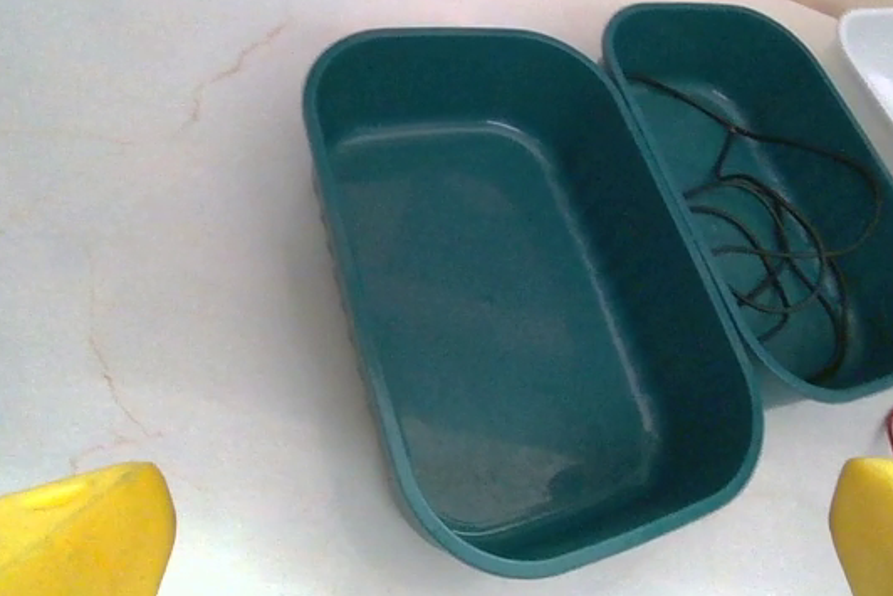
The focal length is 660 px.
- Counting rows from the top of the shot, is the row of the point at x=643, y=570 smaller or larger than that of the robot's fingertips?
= larger
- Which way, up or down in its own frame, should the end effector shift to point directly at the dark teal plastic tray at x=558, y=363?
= down
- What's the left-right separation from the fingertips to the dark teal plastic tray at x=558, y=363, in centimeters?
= right 3.1
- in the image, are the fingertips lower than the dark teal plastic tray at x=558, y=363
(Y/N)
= Y
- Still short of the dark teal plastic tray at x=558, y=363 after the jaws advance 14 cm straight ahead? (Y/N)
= Y
